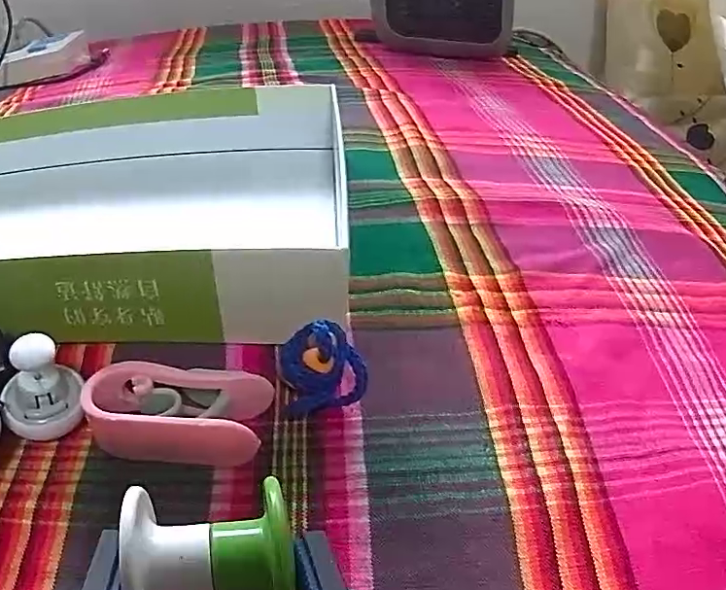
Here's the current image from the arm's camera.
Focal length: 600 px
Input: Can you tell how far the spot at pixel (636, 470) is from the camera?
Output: 155 mm
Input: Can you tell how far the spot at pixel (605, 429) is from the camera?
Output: 166 mm
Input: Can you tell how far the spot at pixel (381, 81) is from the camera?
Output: 405 mm
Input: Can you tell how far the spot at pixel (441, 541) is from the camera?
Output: 134 mm
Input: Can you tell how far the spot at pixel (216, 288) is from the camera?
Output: 169 mm
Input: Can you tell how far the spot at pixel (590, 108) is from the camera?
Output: 402 mm
